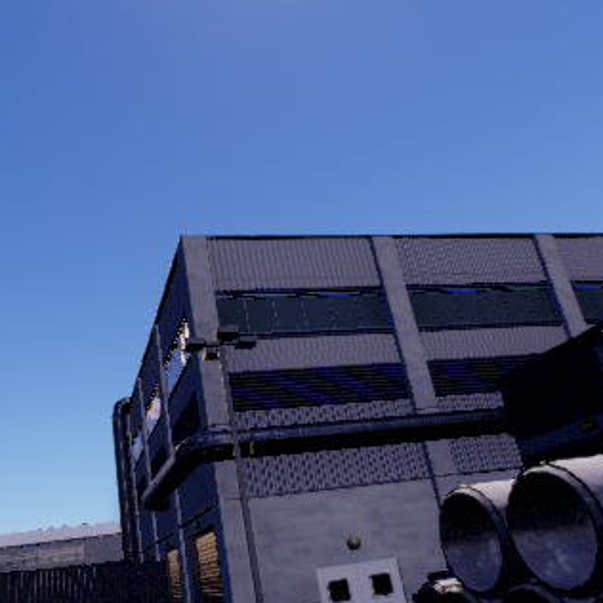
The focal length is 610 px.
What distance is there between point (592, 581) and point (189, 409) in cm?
1684

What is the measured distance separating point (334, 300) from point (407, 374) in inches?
157

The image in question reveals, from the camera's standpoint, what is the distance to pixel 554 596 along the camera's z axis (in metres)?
10.0

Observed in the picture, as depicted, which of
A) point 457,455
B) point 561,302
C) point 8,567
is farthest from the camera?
point 8,567

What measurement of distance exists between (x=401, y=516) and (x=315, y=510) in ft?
10.4

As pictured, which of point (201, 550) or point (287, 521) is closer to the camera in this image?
point (287, 521)

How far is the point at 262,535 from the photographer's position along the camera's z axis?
19.4 m

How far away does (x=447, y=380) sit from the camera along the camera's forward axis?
81.2ft

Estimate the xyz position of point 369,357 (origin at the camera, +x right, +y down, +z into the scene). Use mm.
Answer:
(2432, 2281, 23968)

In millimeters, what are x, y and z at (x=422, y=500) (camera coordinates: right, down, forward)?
(4173, 7189, 22037)

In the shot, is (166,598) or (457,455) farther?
(457,455)

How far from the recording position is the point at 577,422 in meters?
19.0

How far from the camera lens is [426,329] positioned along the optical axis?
83.7ft

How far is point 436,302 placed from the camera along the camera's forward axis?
86.8 feet

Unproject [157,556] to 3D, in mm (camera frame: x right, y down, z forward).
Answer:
(-8084, 14354, 32151)

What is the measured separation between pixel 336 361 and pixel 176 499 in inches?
394

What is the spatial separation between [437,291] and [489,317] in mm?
2469

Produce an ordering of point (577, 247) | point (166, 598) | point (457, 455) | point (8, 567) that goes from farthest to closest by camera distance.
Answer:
point (8, 567)
point (577, 247)
point (457, 455)
point (166, 598)

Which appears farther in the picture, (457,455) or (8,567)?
(8,567)

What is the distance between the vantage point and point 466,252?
28062mm

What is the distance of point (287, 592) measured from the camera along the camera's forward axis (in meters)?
18.9

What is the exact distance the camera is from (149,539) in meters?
35.5

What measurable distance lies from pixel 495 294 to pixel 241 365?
12.0 m
